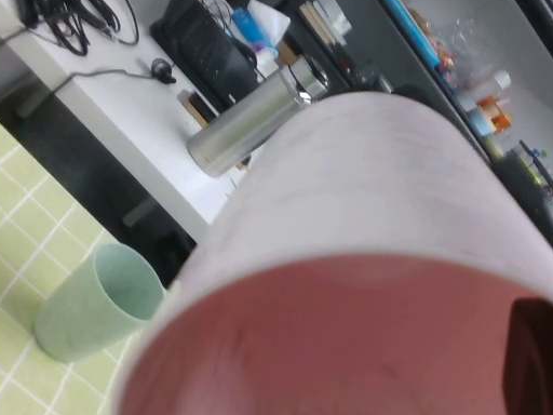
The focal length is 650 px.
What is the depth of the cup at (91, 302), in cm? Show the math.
Actual size ≈ 6.9 cm
Edge pixels: (67, 278), (125, 336)
Size in the image = √((125 − 67)² + (336 − 278)²) = 82 px
Depth = focal length × actual size / size in the image = 650 × 6.9 / 82 = 54.7 cm
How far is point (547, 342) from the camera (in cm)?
9.7
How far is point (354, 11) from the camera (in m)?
2.427
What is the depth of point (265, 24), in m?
1.669
